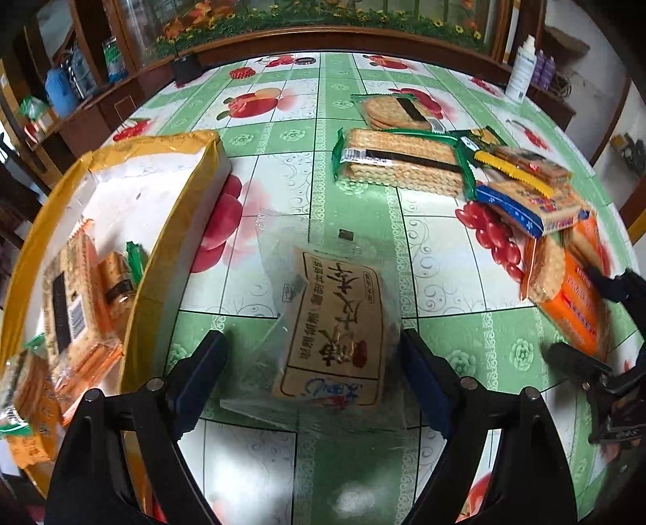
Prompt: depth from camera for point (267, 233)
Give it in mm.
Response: About 150 mm

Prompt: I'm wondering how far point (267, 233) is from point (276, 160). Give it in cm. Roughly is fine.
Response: About 7 cm

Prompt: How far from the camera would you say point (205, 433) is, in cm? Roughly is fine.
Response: About 10 cm

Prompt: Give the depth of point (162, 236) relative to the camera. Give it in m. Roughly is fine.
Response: About 0.10 m

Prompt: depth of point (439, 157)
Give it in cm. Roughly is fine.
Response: About 15 cm

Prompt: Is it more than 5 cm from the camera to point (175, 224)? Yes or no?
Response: Yes

